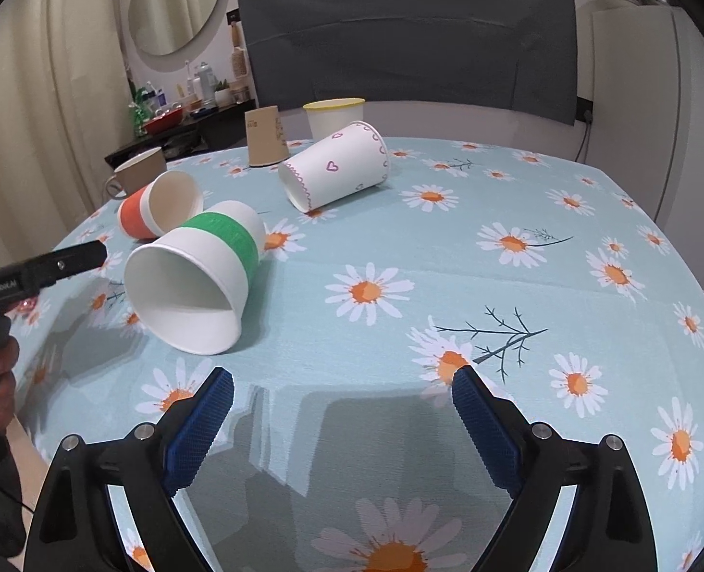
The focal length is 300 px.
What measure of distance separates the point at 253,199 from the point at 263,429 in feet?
0.866

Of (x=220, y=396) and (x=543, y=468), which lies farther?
(x=220, y=396)

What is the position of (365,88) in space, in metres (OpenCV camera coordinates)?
(0.052, -0.665, 0.838)

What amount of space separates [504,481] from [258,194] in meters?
0.347

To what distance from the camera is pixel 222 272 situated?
0.135 m

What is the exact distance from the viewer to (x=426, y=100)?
2.676 ft

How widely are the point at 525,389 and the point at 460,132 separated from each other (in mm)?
968

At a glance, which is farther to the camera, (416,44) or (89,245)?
(416,44)

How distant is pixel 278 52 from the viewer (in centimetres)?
79.0

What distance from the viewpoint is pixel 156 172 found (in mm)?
408

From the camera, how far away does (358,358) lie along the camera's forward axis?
0.152 metres

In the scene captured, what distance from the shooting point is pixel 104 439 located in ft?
0.362

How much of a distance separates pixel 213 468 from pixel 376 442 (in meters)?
0.077

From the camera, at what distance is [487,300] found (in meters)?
0.174

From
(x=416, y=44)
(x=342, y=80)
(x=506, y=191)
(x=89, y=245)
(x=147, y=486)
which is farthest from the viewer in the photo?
(x=342, y=80)

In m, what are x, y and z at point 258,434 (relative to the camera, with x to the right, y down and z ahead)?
(-0.043, 0.070, 0.122)

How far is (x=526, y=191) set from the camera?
29.1 cm

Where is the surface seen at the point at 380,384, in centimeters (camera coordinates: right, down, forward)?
(1.4, 4.8, 13.9)

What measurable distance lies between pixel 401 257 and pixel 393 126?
2.895 feet

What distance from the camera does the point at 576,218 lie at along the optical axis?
24.6cm

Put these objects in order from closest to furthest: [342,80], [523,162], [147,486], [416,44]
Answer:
[147,486] < [523,162] < [416,44] < [342,80]

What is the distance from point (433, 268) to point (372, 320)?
62 millimetres

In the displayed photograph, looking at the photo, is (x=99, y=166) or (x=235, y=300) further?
(x=99, y=166)
